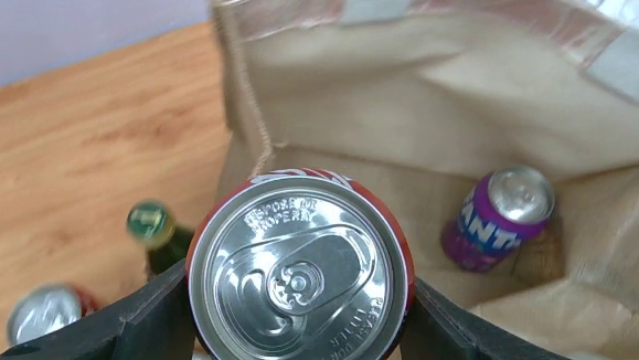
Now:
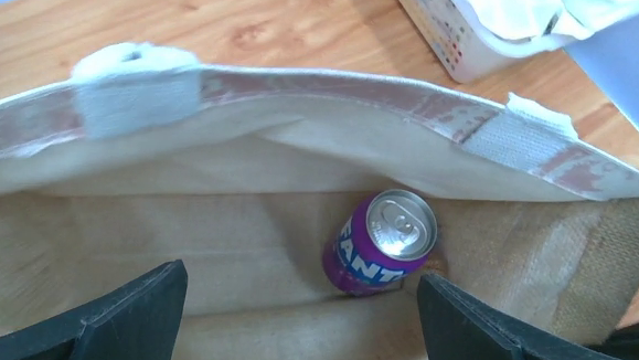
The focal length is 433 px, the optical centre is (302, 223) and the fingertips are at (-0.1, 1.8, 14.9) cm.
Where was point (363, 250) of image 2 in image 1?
[482, 212]
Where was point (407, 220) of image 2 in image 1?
[526, 191]
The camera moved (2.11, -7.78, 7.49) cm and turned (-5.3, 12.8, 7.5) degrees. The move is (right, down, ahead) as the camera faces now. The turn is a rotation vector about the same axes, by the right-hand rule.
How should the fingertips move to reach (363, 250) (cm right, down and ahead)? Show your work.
Same point in image 1: (482, 212)
Lens distortion: small
Without the rotation = (482, 212) rotated by (5.3, -12.8, -7.5) degrees = (373, 158)
Shift in y = 158 - 250 = -92 px
Pixels from centre = 158 - 223 = -65 px
Depth = (focal length × move down - pixels from centre × move ahead) / shift = (433 × (-7.78) - (-65) × 7.49) / (-92) = (-3368.74 - (-486.85)) / (-92) = -2881.89 / (-92) = 31.3 cm
Right of the camera = (x - centre x) × depth / focal length = (363 - 302) × 31.3 / 433 = 4.4 cm
Down from the camera = (y - centre y) × depth / focal length = (250 - 223) × 31.3 / 433 = 2.0 cm
Offset = (right, down, depth) - fingertips = (4.4, 2.0, 31.3) - (-0.1, 1.8, 14.9) = (4.5, 0.2, 16.4) cm
Between the fingers? no
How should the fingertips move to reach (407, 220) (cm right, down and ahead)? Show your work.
Same point in image 1: (526, 191)
Lens distortion: small
Without the rotation = (526, 191) rotated by (5.3, -12.8, -7.5) degrees = (409, 134)
Shift in y = 134 - 220 = -86 px
Pixels from centre = 134 - 223 = -89 px
Depth = (focal length × move down - pixels from centre × move ahead) / shift = (433 × (-7.78) - (-89) × 7.49) / (-86) = (-3368.74 - (-666.61)) / (-86) = -2702.13 / (-86) = 31.4 cm
Right of the camera = (x - centre x) × depth / focal length = (407 - 302) × 31.4 / 433 = 7.6 cm
Down from the camera = (y - centre y) × depth / focal length = (220 - 223) × 31.4 / 433 = -0.2 cm
Offset = (right, down, depth) - fingertips = (7.6, -0.2, 31.4) - (-0.1, 1.8, 14.9) = (7.7, -2.0, 16.5) cm
Between the fingers? no
